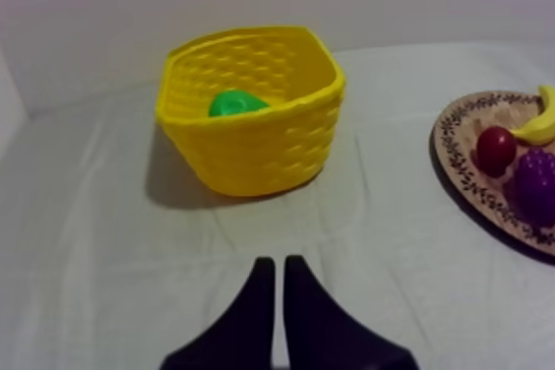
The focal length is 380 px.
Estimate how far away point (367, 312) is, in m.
0.298
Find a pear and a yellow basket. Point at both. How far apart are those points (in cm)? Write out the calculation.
Pear: at (236, 103), depth ≈ 45.3 cm
Yellow basket: at (259, 148), depth ≈ 35.3 cm
Gap in the image plane ≈ 7.2 cm
Depth gap = 45.3 - 35.3 = 10.0 cm
Straight-line distance = sqrt(gap in the image plane^2 + depth gap^2) = sqrt(7.2^2 + 10.0^2) = 12.3 cm
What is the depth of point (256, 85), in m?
0.546
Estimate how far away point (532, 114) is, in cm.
47.1
